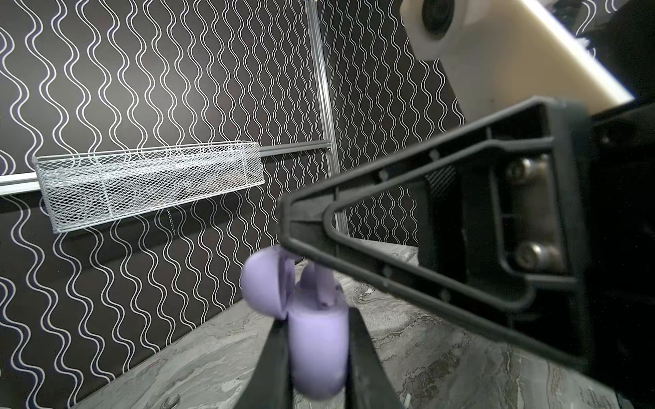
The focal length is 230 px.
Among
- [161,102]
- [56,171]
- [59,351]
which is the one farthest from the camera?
[161,102]

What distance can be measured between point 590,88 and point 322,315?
105 millimetres

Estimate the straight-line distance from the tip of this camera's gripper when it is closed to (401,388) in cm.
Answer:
37.3

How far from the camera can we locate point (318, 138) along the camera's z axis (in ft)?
3.276

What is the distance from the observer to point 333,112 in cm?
100.1

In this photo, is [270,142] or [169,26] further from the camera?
[270,142]

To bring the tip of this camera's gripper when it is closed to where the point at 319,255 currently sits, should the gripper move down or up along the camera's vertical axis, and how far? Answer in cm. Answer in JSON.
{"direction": "up", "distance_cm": 3.4}

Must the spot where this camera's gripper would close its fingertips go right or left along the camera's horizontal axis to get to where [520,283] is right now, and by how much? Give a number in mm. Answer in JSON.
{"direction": "right", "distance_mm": 52}

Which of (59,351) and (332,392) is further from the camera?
(59,351)

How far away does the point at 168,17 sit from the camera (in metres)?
0.594

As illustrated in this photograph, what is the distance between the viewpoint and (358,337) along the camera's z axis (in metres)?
0.073

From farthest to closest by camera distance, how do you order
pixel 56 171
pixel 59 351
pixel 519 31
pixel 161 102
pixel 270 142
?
pixel 270 142 → pixel 161 102 → pixel 59 351 → pixel 56 171 → pixel 519 31

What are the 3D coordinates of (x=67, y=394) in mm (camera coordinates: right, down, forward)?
(-491, 368, 443)

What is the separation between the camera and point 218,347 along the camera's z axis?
0.504m

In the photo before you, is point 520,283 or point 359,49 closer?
point 520,283

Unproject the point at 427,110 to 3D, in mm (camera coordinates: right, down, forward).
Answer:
(339, -243, 736)

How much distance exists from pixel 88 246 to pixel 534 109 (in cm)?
69.0

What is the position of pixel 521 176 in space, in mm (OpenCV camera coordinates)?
(55, -4, 62)

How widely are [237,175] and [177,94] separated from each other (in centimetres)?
26.4

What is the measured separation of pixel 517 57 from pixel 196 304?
0.750 m

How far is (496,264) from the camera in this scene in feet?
0.211

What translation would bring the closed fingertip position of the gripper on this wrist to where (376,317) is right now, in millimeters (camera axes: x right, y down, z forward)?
(123, 213, 419)

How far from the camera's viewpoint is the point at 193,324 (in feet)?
2.001

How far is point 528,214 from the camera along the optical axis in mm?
63

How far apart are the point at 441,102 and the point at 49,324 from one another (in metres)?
1.044

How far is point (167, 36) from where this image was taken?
59.1 centimetres

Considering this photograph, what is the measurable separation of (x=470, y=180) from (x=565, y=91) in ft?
0.139
